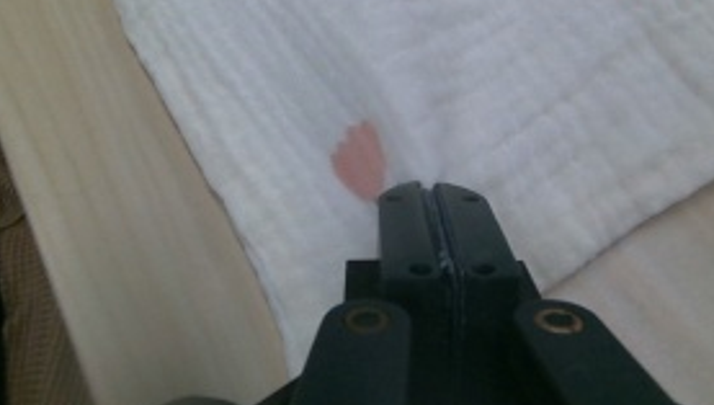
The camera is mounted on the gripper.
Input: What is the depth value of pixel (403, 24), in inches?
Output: The depth is 5 inches.
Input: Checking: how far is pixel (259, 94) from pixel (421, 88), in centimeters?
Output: I get 4 centimeters.
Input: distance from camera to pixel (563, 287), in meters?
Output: About 0.10 meters from the camera.
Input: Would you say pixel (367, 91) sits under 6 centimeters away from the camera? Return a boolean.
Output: false
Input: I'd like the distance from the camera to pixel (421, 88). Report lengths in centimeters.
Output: Depth: 11 centimeters.
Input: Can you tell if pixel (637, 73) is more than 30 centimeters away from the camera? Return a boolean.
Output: false
